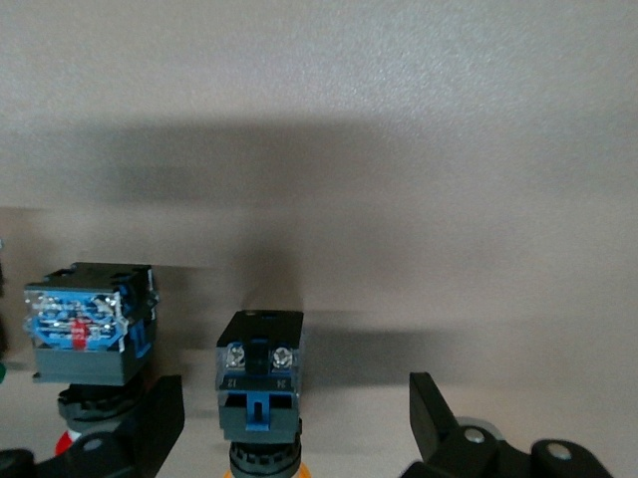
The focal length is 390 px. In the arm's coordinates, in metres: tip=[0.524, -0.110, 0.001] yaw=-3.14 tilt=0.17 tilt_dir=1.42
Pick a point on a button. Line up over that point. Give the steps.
Button: pixel (259, 384)
Spot straight below the gripper: (295, 380)
Gap right in the picture ≈ -0.011 m
Gap up in the picture ≈ 0.015 m
Picture right, in the arm's axes = (cos(yaw), sin(yaw)) = (cos(-3.14), sin(-3.14)) = (-1.000, -0.002)
Picture up, in the arm's axes = (-sin(yaw), cos(yaw)) = (0.002, -1.000)
Move = gap right × picture right + gap up × picture up = -0.011 × (-1.000, -0.002) + 0.015 × (0.002, -1.000) = (0.011, -0.015) m
Goal = tip + move = (0.524, -0.110) + (0.011, -0.015) = (0.535, -0.125) m
Distance to move = √(0.011² + (-0.015)²) = 0.019 m
Lined up before moving (within 0.02 m)? 0.019 < 0.02, so yes
